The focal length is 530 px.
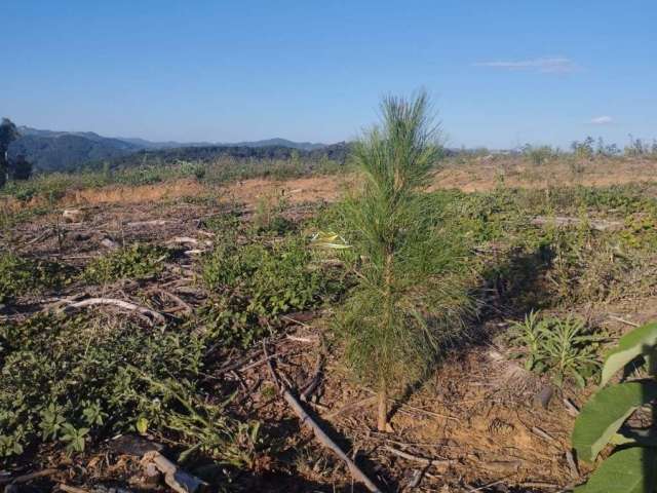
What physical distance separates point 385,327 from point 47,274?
485 cm

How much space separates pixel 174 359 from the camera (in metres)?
3.98

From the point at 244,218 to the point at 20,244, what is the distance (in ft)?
11.7

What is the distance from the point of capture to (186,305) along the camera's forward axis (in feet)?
16.9

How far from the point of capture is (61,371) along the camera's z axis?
3.81 metres

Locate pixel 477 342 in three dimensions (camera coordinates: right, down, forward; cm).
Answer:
(127, 81, 450)

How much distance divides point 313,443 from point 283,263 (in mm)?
2872

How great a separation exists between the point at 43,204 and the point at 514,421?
1288 centimetres

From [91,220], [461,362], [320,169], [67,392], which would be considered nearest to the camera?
[67,392]

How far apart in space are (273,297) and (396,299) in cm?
224

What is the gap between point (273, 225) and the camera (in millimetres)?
8531

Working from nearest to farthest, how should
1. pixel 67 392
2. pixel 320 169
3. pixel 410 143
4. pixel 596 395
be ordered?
pixel 596 395 < pixel 410 143 < pixel 67 392 < pixel 320 169

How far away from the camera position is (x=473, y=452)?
10.7 feet

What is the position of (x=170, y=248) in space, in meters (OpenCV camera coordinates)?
(-2.20, 0.02, 7.42)

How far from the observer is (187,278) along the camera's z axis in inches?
237

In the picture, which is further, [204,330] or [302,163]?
[302,163]

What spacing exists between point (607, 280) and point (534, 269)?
82 centimetres

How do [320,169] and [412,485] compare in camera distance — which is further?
[320,169]

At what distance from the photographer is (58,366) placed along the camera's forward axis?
3863 millimetres

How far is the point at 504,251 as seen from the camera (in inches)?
266

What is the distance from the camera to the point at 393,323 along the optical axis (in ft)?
10.2

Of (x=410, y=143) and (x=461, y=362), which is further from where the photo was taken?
(x=461, y=362)

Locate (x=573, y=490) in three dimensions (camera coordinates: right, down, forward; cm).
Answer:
(113, 113, 246)
